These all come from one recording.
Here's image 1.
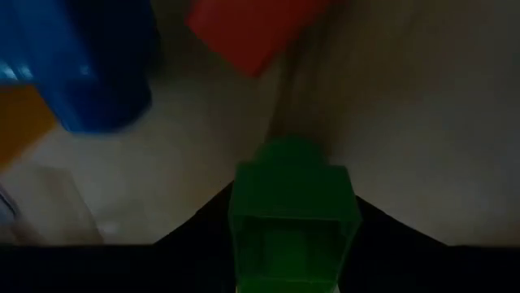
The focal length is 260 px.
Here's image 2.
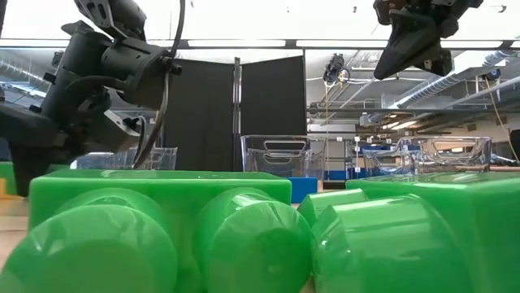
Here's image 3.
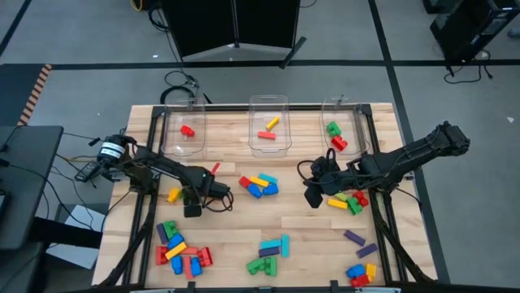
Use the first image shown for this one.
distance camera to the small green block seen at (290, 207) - 7.0 cm
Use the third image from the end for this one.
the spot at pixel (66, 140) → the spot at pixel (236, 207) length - 9.8 cm
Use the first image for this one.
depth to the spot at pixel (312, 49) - 8.3 cm
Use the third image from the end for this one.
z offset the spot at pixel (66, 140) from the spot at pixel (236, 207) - 4.8 cm
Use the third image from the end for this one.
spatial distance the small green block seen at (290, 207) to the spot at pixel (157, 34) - 6.8 cm
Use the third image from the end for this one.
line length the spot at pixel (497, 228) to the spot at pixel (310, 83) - 12.7 cm
